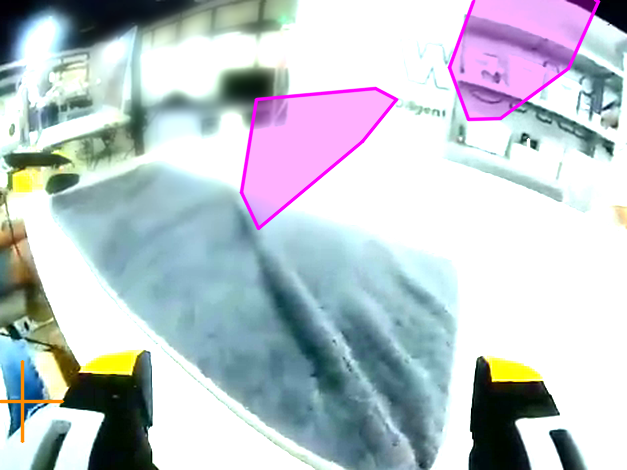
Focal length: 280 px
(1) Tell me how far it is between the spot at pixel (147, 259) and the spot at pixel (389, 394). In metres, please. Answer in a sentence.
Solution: A straight line from the spot at pixel (147, 259) to the spot at pixel (389, 394) would be 0.29 m long.
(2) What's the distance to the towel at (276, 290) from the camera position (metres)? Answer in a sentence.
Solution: The z-distance from the camera to the towel at (276, 290) is 0.28 m.
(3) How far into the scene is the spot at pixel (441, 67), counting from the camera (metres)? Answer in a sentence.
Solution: By my estimate, the spot at pixel (441, 67) is 2.12 m from the camera.
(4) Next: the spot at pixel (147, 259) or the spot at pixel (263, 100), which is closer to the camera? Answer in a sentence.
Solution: Between the spot at pixel (147, 259) and the spot at pixel (263, 100), the one more in the foreground is the spot at pixel (147, 259).
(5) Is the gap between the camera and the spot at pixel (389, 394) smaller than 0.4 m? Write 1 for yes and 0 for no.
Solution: 1
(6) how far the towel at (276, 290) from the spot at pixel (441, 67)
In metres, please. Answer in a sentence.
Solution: The 3D distance between the towel at (276, 290) and the spot at pixel (441, 67) comes to 2.75 m.
